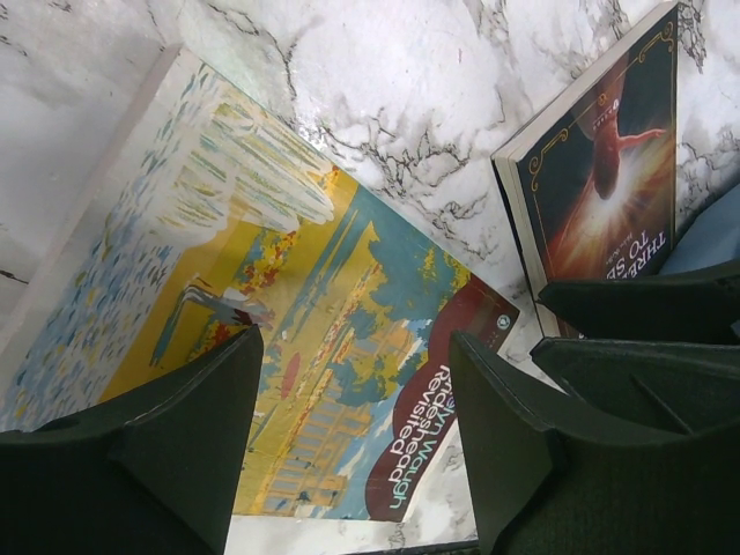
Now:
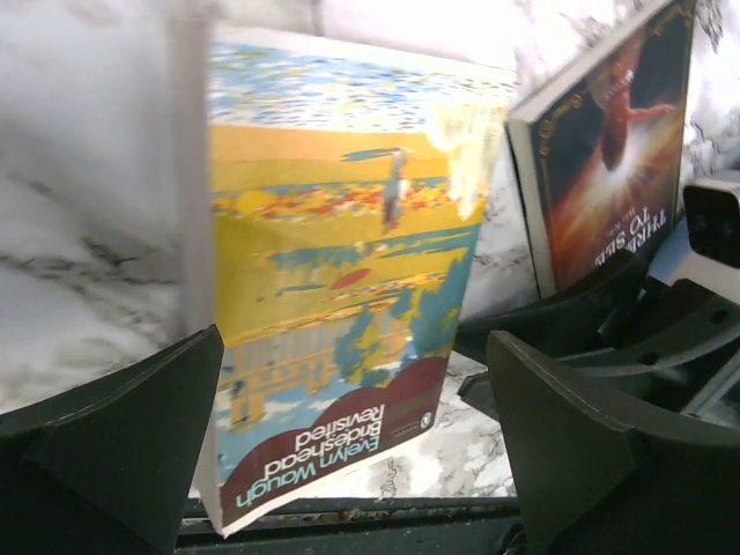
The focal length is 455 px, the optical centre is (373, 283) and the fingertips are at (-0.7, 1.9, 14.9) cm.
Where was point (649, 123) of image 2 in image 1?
[640, 148]
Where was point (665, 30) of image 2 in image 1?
[647, 57]
